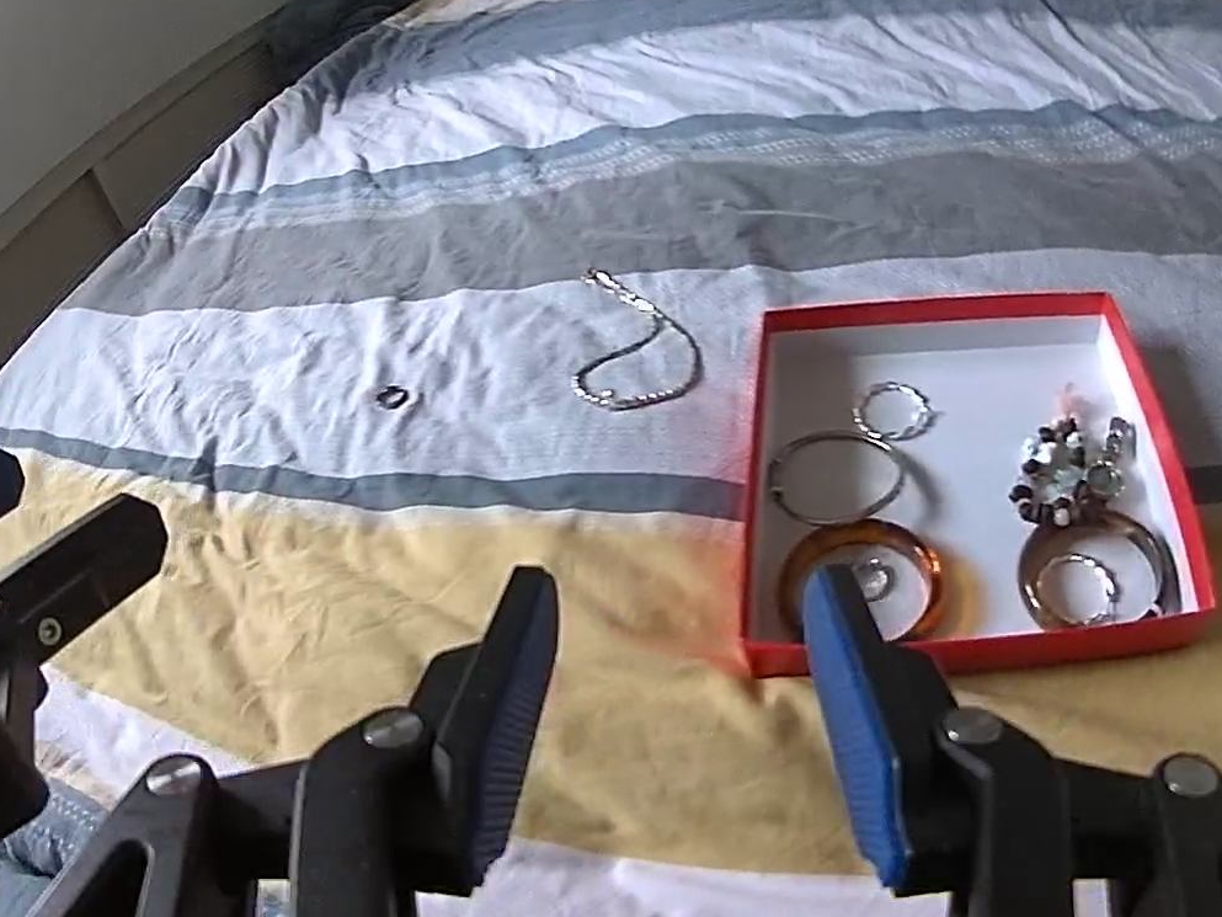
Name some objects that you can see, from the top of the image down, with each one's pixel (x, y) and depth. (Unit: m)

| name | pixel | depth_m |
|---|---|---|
| red and white box | [991, 371] | 0.407 |
| amber bangle | [821, 543] | 0.347 |
| amber bangle | [1046, 543] | 0.323 |
| silver ring | [876, 579] | 0.334 |

